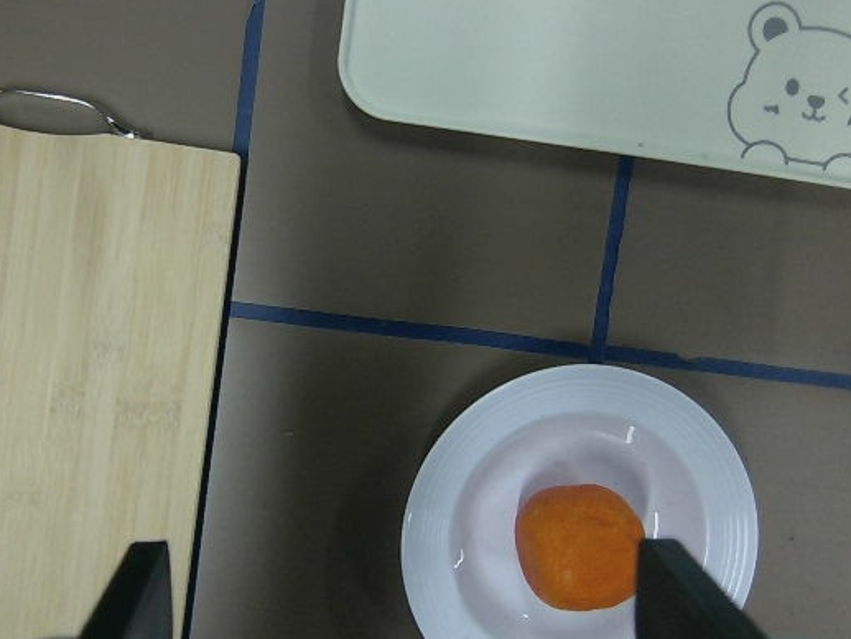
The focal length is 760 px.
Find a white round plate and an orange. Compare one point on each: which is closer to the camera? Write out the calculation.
White round plate: pixel (613, 427), depth ≈ 47.4 cm
Orange: pixel (580, 534), depth ≈ 43.0 cm
Depths: 43.0 < 47.4
Answer: orange
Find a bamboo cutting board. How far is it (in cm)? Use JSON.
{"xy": [15, 287], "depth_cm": 45.3}
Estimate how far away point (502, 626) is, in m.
0.48
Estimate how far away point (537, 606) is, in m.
0.50
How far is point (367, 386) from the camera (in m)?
0.48
